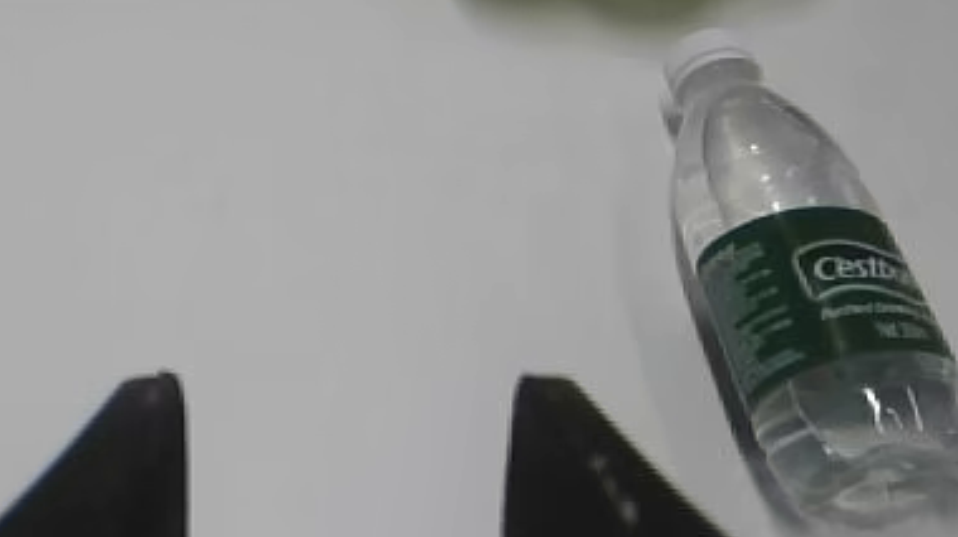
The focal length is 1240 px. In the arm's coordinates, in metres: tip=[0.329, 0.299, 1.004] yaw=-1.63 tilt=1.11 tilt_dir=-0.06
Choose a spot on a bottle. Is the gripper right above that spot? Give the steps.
Bottle: at (850, 381)
Going straight down, the gripper lands: below the picture
Error right in the picture ~ 0.145 m
Error up in the picture ~ 0.127 m
Picture right, in the arm's axes = (cos(yaw), sin(yaw)) = (cos(-1.63), sin(-1.63)) = (-0.059, -0.998)
Picture up, in the arm's axes = (-sin(yaw), cos(yaw)) = (0.998, -0.059)
Move = error right * picture right + error up * picture up = 0.145 * (-0.059, -0.998) + 0.127 * (0.998, -0.059) = (0.118, -0.152) m
New position = tip + move = (0.329, 0.299) + (0.118, -0.152) = (0.447, 0.147) m
Length of the move = sqrt(0.118**2 + (-0.152)**2) = 0.192 m
Lined up (within 0.02 m)? 0.192 >= 0.02, so no
